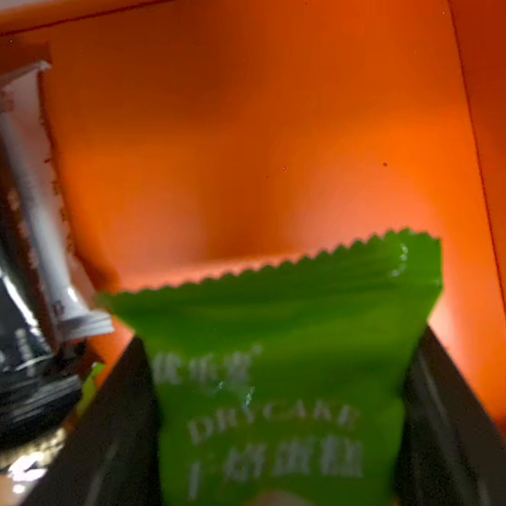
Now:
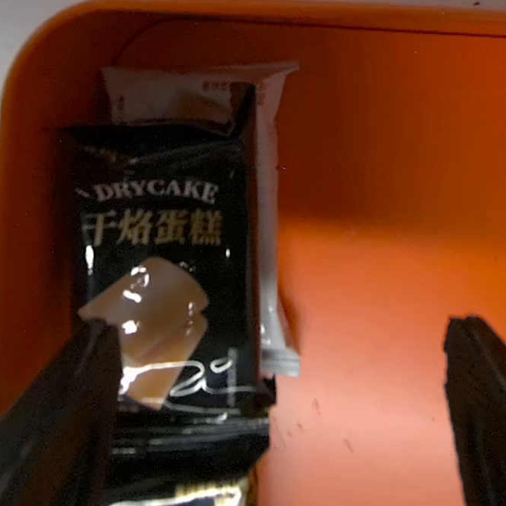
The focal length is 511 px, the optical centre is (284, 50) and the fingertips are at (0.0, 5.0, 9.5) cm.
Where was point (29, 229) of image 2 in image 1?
out of view
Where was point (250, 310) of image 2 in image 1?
[23, 295]
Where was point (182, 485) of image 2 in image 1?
[4, 456]
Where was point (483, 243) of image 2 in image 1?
[254, 161]
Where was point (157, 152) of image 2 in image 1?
out of view
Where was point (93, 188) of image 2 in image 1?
out of view
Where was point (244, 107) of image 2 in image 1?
out of view
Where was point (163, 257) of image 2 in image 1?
out of view
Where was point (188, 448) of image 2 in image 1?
[11, 423]
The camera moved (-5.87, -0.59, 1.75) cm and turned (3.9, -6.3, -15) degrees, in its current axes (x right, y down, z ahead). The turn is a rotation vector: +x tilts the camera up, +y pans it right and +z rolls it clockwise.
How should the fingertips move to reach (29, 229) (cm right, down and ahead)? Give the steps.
Same point in image 1: out of view, so can't triangulate
Depth by eye ≈ 10.4 cm
Right of the camera ≈ -5.2 cm
Down from the camera ≈ 3.4 cm
From the fingertips = (right, down, depth) - fingertips = (-5.2, 3.4, 10.4) - (0.0, 5.0, 9.5) = (-5.2, -1.6, 0.9) cm
Is that point where the fingertips would close? no
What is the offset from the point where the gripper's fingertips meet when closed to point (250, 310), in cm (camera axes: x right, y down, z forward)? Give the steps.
Same point in image 1: (23, 295)
Lens distortion: small
Corrected for the turn = (23, 295) rotated by (-3.9, 6.3, 15) degrees = (27, 256)
Parallax in x = 27 - 250 = -223 px
Pixels from centre = 27 - 284 = -257 px
Depth = (focal length * move right - pixels from centre * move ahead) / parallax = (511 * (-5.87) - (-257) * 1.75) / (-223) = (-2999.57 - (-449.75)) / (-223) = -2549.82 / (-223) = 11.4 cm
Right of the camera ≈ -0.8 cm
Down from the camera ≈ 5.4 cm
From the fingertips = (right, down, depth) - fingertips = (-0.8, 5.4, 11.4) - (0.0, 5.0, 9.5) = (-0.8, 0.4, 1.9) cm
Is that point where the fingertips would close? maybe
